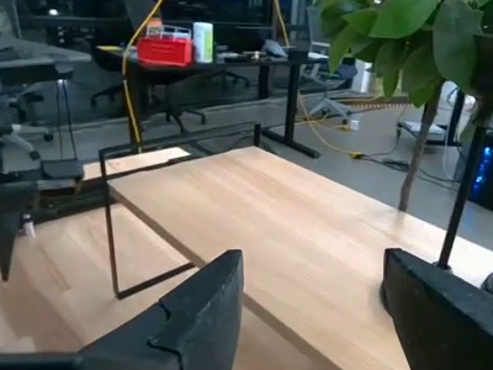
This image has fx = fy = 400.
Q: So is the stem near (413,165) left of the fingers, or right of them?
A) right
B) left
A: A
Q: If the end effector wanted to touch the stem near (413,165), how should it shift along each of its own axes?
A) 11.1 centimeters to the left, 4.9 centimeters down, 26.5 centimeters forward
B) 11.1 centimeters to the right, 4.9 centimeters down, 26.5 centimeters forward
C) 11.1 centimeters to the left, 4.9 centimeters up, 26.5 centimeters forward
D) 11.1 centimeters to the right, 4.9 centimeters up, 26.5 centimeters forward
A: B
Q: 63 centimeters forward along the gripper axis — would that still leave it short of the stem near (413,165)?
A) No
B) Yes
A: A
